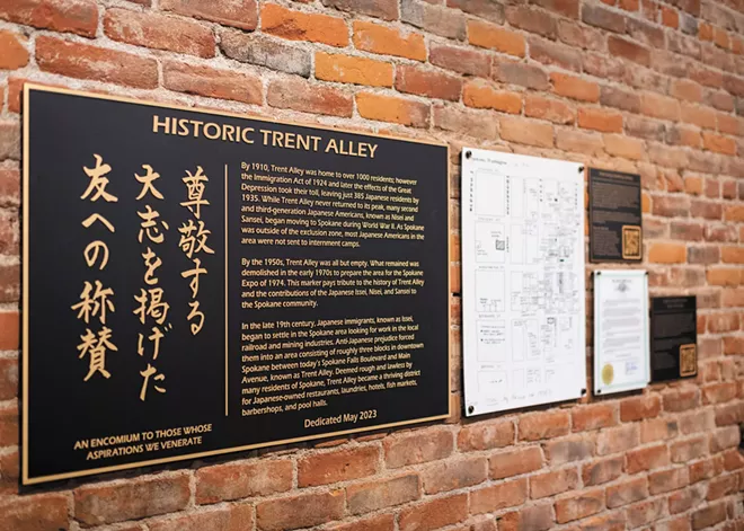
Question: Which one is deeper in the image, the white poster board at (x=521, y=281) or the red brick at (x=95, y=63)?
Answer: The white poster board

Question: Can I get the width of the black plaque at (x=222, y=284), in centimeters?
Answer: 77.6 centimeters

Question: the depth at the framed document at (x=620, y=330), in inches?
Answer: 88.1 inches

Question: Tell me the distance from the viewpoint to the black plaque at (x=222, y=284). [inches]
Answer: 65.7 inches

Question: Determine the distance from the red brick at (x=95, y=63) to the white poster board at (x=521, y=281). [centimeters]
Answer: 102.6 centimeters

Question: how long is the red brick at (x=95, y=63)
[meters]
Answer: 0.217 meters

